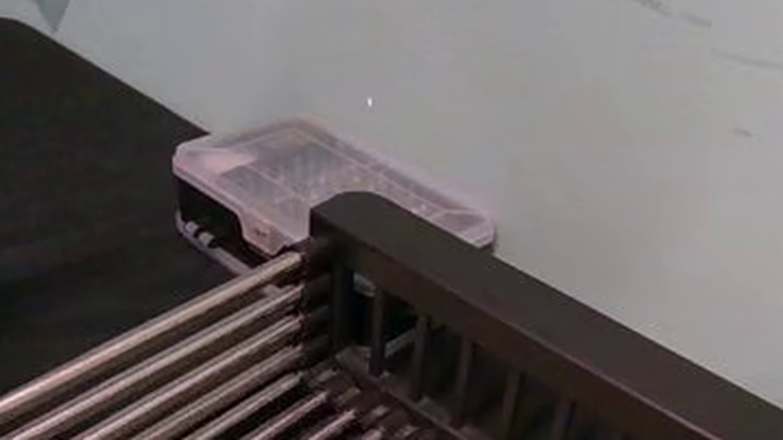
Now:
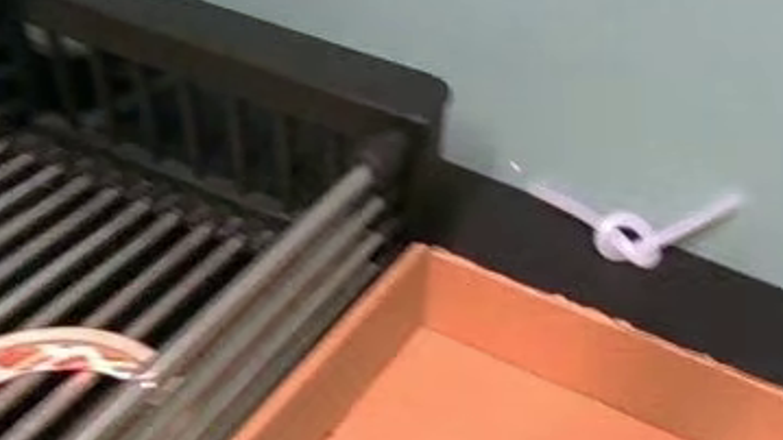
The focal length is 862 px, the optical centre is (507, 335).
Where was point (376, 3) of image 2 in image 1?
[700, 287]
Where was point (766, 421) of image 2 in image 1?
out of view
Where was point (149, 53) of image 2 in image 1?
[489, 338]
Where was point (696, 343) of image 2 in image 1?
out of view
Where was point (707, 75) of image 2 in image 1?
out of view
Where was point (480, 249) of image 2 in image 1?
out of view
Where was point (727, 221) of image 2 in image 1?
out of view
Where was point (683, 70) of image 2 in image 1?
out of view
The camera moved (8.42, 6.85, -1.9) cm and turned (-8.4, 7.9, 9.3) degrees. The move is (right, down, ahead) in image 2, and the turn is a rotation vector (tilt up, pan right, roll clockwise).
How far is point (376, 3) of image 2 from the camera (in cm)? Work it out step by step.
Same point in image 1: (700, 287)
Lens distortion: small
Corrected for the turn = (700, 287) rotated by (8.4, -7.9, -9.3) degrees = (561, 140)
Disparity in x = 561 - 376 = 185 px
Pixels from centre = 561 - 507 = 54 px
Depth = (focal length · move right - pixels from centre · move ahead) / disparity = (862 · 8.42 - 54 · (-1.9)) / 185 = (7258.04 - (-102.6)) / 185 = 7360.64 / 185 = 39.8 cm
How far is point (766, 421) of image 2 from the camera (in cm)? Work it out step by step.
Same point in image 1: out of view, so can't triangulate
Depth by eye ≈ 29.3 cm
